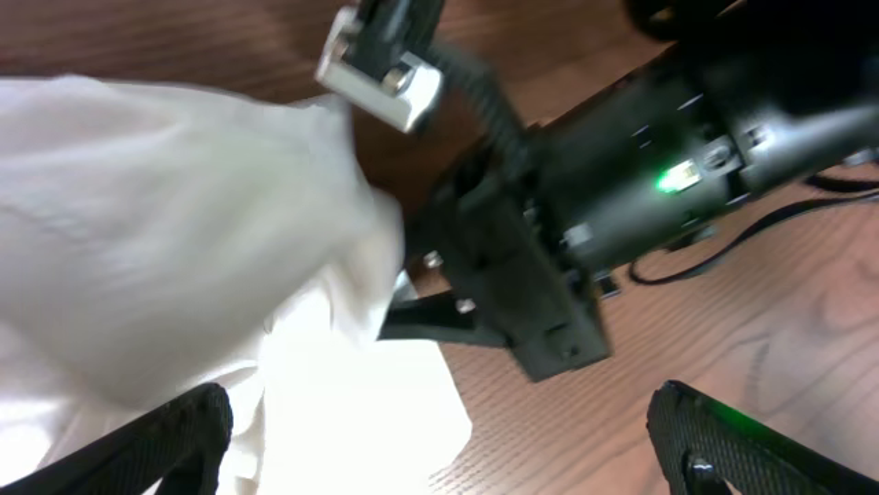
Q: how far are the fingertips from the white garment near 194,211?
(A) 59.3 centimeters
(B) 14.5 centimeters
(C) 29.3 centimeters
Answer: B
